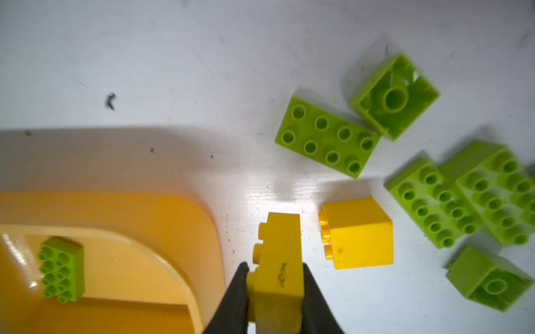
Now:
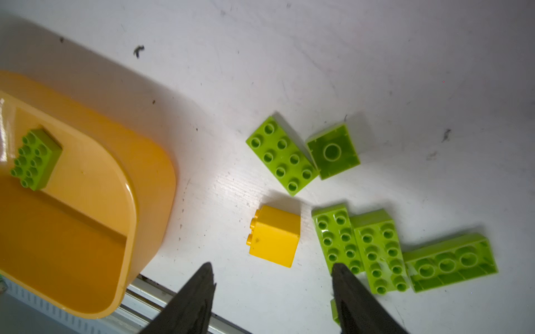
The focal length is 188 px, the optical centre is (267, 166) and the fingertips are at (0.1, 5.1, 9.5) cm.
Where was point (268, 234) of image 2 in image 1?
[352, 237]
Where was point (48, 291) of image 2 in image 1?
out of view
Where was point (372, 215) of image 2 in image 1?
[469, 154]
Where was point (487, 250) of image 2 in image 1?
out of view
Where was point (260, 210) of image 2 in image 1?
[323, 211]
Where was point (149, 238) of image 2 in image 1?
[212, 297]
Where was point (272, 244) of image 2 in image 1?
[361, 247]
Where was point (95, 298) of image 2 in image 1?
out of view
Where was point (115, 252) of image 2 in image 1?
[182, 324]
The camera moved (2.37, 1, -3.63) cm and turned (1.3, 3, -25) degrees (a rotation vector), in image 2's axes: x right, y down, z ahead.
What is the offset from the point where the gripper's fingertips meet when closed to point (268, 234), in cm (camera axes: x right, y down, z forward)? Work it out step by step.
Match in image 1: (352, 237)
Lens distortion: small
With the camera's turn undone = (352, 237) rotated by (-1.3, -3, 25) degrees = (303, 268)
Parallax in x = 303 - 268 = 35 px
Pixels from centre = 303 - 267 = 36 px
Depth = (focal length * move right - pixels from centre * move ahead) / parallax = (188 * 2.37 - 36 * (-3.63)) / 35 = (445.56 - (-130.68)) / 35 = 576.24 / 35 = 16.5 cm
Right of the camera ~ 0.1 cm
Down from the camera ~ 5.6 cm
From the fingertips = (right, down, depth) - fingertips = (0.1, 5.6, 16.5) - (0.1, 5.1, 9.5) = (0.0, 0.5, 7.0) cm
Between the fingers? no
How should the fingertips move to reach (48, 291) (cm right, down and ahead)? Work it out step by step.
Match in image 1: out of view, so can't triangulate
Depth ~ 17.1 cm
Right of the camera ~ -20.0 cm
Down from the camera ~ 10.7 cm
From the fingertips = (right, down, depth) - fingertips = (-20.0, 10.7, 17.1) - (0.1, 5.1, 9.5) = (-20.1, 5.6, 7.6) cm
Between the fingers? no
